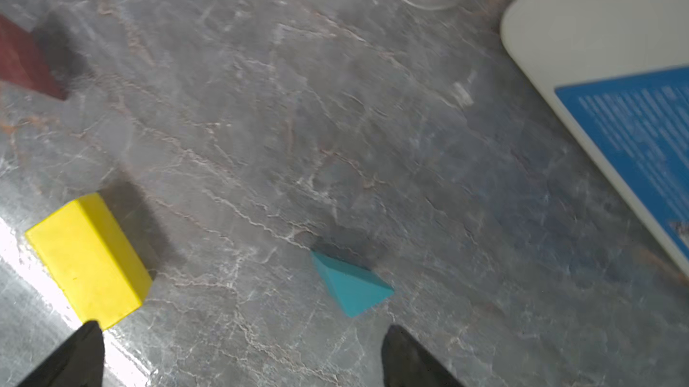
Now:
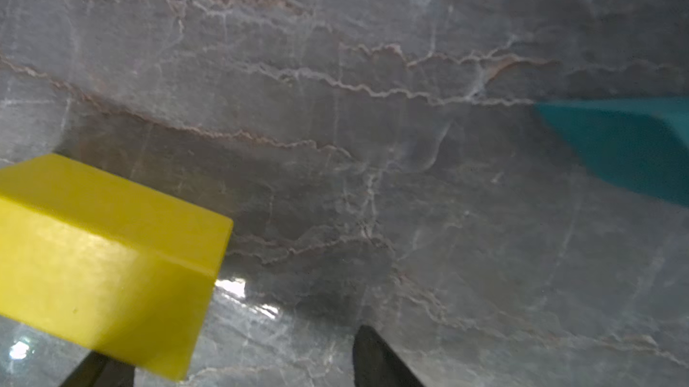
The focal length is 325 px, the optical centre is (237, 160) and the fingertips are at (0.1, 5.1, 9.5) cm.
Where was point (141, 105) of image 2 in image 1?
[147, 185]
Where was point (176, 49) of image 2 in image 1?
[174, 168]
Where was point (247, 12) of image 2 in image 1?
[211, 167]
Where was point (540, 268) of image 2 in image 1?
[298, 327]
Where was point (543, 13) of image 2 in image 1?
[320, 216]
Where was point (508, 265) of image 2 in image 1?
[286, 321]
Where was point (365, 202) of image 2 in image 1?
[233, 269]
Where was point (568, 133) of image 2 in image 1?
[320, 267]
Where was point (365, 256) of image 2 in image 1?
[225, 296]
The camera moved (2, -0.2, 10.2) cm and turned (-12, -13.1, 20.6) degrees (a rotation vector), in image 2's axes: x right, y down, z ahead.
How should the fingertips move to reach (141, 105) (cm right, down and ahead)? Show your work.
Match in image 1: (147, 185)
Lens distortion: small
Without the rotation = (147, 185) rotated by (12, 13.1, -20.6) degrees = (224, 134)
Parallax in x = 224 - 141 = 83 px
Pixels from centre = 224 - 237 = -13 px
Depth = (focal length * move right - pixels from centre * move ahead) / parallax = (325 * 2 - (-13) * 10.2) / 83 = (650 - (-132.6)) / 83 = 782.6 / 83 = 9.4 cm
Right of the camera = (x - centre x) * depth / focal length = (141 - 237) * 9.4 / 325 = -2.8 cm
Down from the camera = (y - centre y) * depth / focal length = (105 - 160) * 9.4 / 325 = -1.6 cm
Offset = (right, down, depth) - fingertips = (-2.8, -1.6, 9.4) - (0.1, 5.1, 9.5) = (-2.9, -6.7, -0.1) cm
Would the fingertips close on that exact spot? no
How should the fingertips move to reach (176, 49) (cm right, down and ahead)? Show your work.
Match in image 1: (174, 168)
Lens distortion: small
Without the rotation = (174, 168) rotated by (12, 13.1, -20.6) degrees = (242, 109)
Parallax in x = 242 - 176 = 66 px
Pixels from centre = 242 - 237 = 5 px
Depth = (focal length * move right - pixels from centre * move ahead) / parallax = (325 * 2 - 5 * 10.2) / 66 = (650 - 51) / 66 = 599 / 66 = 9.1 cm
Right of the camera ~ -1.7 cm
Down from the camera ~ -2.9 cm
Offset = (right, down, depth) - fingertips = (-1.7, -2.9, 9.1) - (0.1, 5.1, 9.5) = (-1.8, -8.0, -0.4) cm
Would the fingertips close on that exact spot? no
